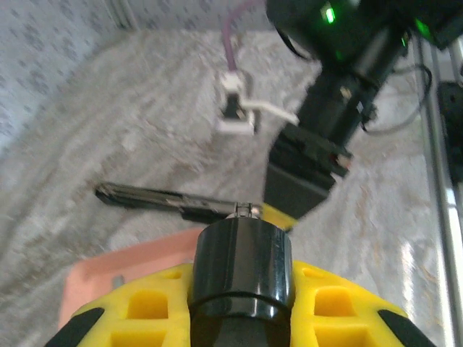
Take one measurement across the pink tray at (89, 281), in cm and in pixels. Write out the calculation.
Physical span ≈ 17.0 cm
Opposite edges: (63, 298), (198, 228)
Span in pixels = √((198 - 63)² + (298 - 228)²) = 152 px
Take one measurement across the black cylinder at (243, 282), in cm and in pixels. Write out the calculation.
Physical span ≈ 2.5 cm
Opposite edges: (192, 282), (292, 282)
Span in pixels = 292 - 192 = 100 px
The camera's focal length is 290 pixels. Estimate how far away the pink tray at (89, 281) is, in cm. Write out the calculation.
Distance = focal length · physical span / span in pixels = 290 · 17.0 / 152 = 32.4 cm
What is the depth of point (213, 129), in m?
0.492
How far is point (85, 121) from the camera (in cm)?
54.8
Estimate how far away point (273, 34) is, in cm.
63.0
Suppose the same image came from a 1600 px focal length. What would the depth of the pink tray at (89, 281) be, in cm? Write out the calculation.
Distance = focal length · physical span / span in pixels = 1600 · 17.0 / 152 = 178.9 cm
